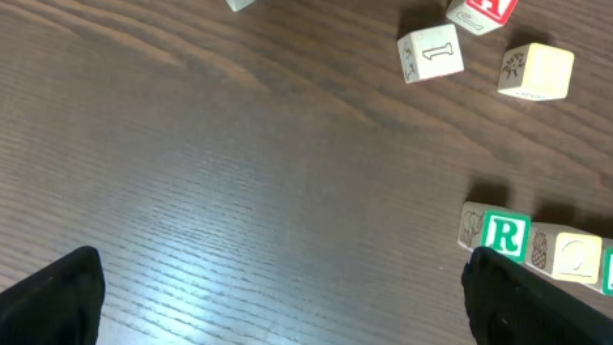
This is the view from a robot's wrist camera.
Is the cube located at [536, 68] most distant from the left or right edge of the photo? left
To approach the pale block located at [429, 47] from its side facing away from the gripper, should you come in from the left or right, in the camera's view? right
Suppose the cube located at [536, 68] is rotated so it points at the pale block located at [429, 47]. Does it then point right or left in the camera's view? left
